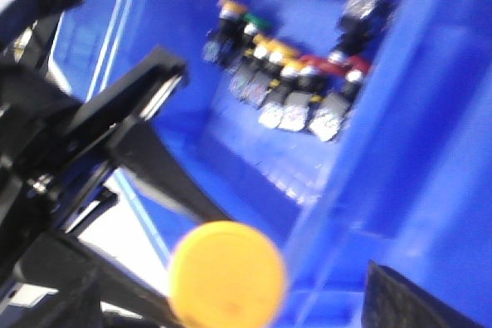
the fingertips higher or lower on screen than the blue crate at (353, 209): Lower.
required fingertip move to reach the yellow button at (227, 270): Left 0.00 m, up 0.01 m, forward 0.00 m.
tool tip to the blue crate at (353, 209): 0.10 m.
